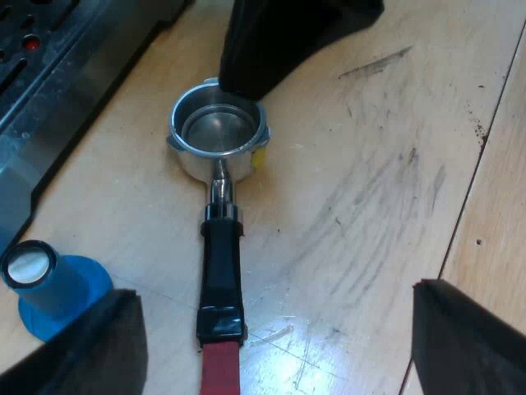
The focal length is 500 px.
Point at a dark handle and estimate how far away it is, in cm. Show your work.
Pixel: (219, 314)
Opposite edges: (221, 218), (221, 341)
Apparent size = 341 - 218 = 123 px
Physical size ≈ 6.9 cm
Depth = focal length * physical size / apparent size = 500 * 6.9 / 123 = 28.0 cm
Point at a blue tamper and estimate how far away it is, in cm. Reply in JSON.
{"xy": [55, 285], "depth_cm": 23.4}
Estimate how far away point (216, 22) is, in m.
0.382
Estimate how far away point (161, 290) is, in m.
0.295
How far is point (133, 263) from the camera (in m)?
0.300
